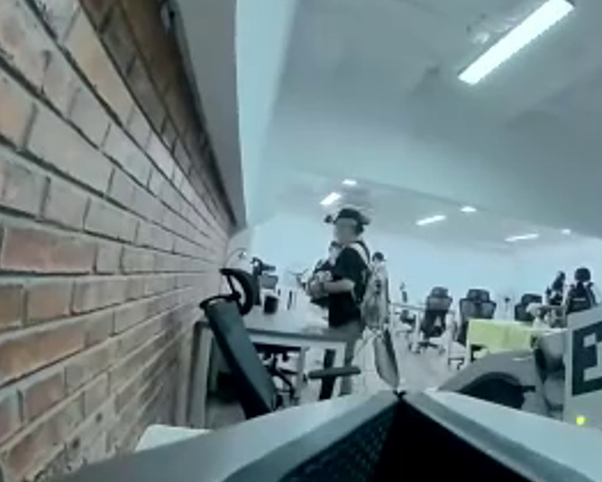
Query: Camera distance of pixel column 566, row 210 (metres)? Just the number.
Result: 3.53
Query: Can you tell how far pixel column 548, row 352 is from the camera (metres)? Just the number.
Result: 0.19
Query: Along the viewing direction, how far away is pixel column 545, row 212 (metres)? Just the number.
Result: 3.52
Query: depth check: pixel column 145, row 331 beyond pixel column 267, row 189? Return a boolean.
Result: false
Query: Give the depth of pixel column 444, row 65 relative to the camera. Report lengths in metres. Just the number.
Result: 2.84
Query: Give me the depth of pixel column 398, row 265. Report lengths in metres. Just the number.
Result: 4.56
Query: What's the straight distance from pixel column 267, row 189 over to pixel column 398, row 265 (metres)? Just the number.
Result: 2.14
